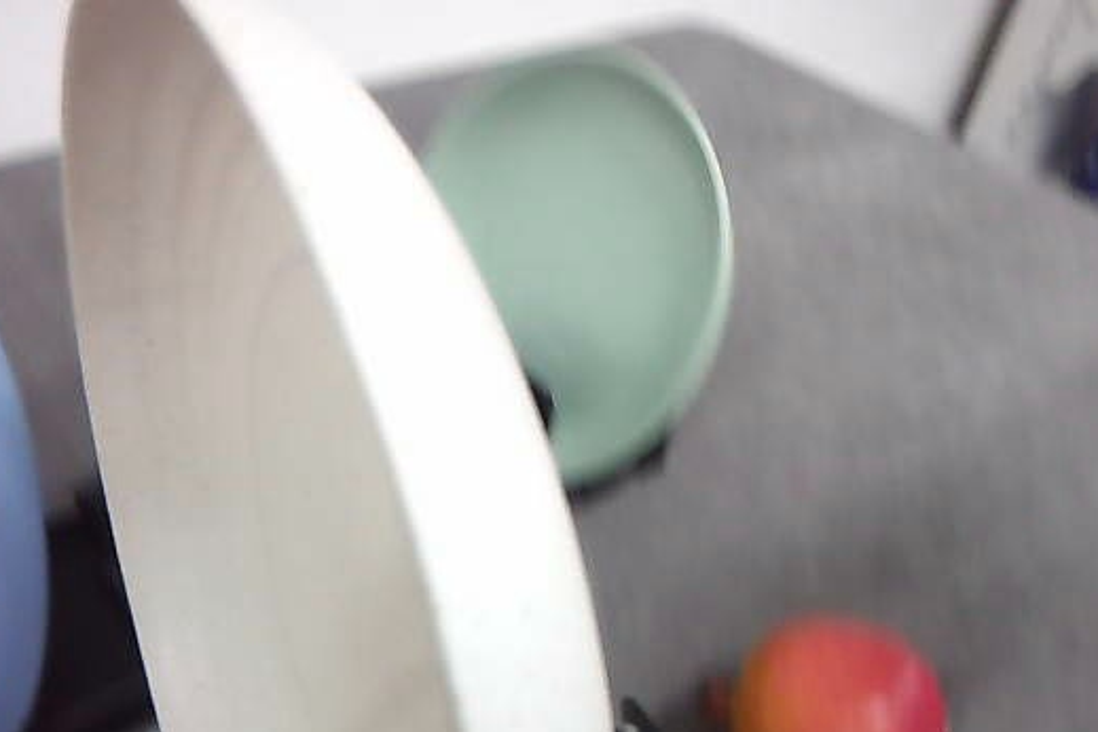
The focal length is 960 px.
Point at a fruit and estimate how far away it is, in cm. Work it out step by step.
Location: (836, 707)
Edges: (730, 725), (946, 725)
Apparent span = 946 - 730 = 216 px
Real span: about 7.6 cm
Depth = focal length * real span / apparent span = 960 * 7.6 / 216 = 33.8 cm
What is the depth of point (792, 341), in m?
0.598
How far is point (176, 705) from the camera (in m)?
0.226
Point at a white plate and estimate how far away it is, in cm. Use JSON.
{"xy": [348, 538], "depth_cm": 18.3}
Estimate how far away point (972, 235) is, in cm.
72.1
